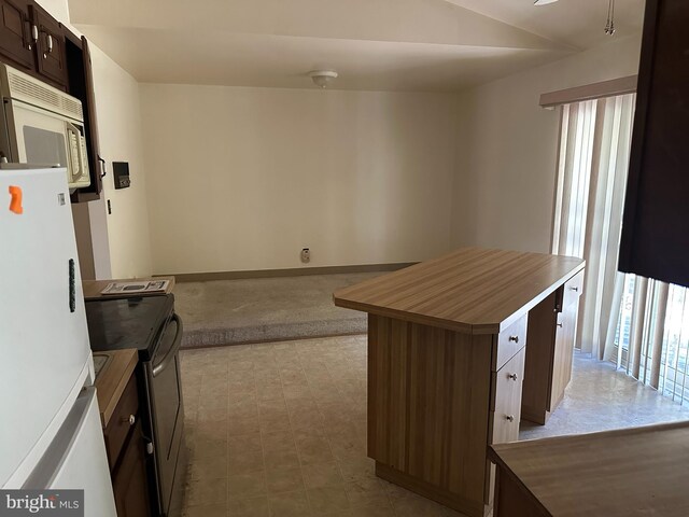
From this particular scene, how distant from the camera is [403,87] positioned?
5.33 meters

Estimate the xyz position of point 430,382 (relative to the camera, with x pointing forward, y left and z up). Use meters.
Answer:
(2.00, -0.36, -0.53)

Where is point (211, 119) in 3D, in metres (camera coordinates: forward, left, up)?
(5.16, 1.45, 1.52)

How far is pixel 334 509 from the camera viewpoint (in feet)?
6.73

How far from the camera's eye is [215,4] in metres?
2.98

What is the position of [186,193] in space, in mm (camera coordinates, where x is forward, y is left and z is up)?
(5270, 1758, 726)

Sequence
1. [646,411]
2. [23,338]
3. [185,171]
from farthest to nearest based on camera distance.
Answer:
[185,171]
[646,411]
[23,338]

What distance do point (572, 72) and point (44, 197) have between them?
12.7 ft

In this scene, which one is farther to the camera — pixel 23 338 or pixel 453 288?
pixel 453 288

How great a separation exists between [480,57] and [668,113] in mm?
3499

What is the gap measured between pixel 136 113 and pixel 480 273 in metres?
3.93

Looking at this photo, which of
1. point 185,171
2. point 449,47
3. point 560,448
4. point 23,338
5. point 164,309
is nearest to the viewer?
point 23,338

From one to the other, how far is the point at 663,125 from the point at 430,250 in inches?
214

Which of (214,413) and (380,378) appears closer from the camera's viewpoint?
(380,378)

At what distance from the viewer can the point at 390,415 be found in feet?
7.00

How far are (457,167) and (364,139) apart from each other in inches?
47.0

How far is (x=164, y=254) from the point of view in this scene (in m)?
5.35

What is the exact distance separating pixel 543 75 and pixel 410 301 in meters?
2.99

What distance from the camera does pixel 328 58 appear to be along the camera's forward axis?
3828 mm

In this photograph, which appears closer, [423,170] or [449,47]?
[449,47]

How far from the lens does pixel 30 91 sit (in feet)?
4.99

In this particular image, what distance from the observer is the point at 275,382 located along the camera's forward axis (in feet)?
10.6

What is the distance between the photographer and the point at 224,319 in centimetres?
411
